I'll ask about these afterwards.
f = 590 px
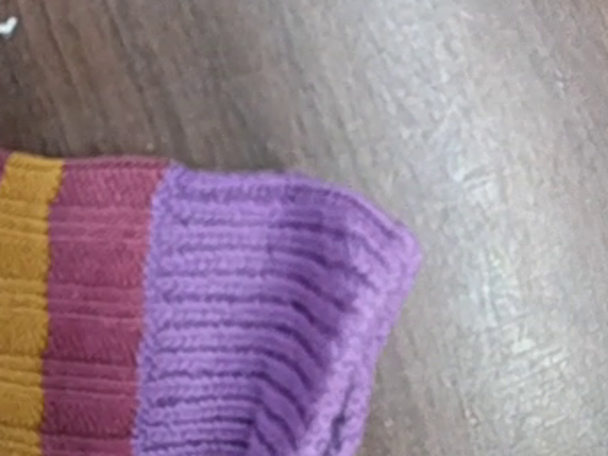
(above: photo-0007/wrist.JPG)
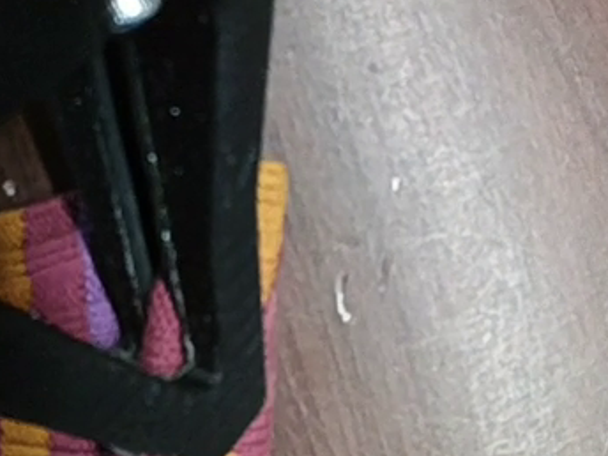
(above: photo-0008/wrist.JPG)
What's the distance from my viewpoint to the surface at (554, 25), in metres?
About 0.11 meters
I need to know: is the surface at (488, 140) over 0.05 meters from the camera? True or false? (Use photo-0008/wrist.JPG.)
True
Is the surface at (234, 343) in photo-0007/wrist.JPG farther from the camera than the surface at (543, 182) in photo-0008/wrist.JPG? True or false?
False
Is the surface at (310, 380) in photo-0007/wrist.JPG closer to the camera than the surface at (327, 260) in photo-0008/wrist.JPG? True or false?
True
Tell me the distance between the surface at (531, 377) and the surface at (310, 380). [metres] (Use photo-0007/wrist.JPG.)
About 0.04 meters
